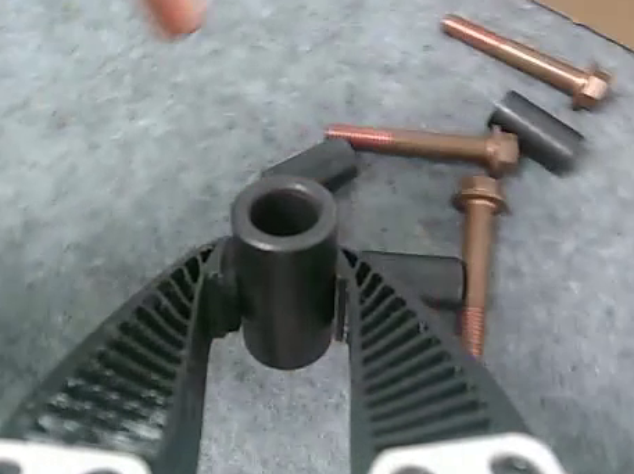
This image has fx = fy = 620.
Query: I'd like the real length of the black sleeve located at (282, 287), please. Give it in cm.
Result: About 4.1 cm.
Query: Estimate the distance between the camera and the black sleeve located at (282, 287). Give it in cm.
Result: 11.4 cm, roughly.
Query: Is the black sleeve located at (282, 287)'s width under 1 cm? Yes or no?
Result: no
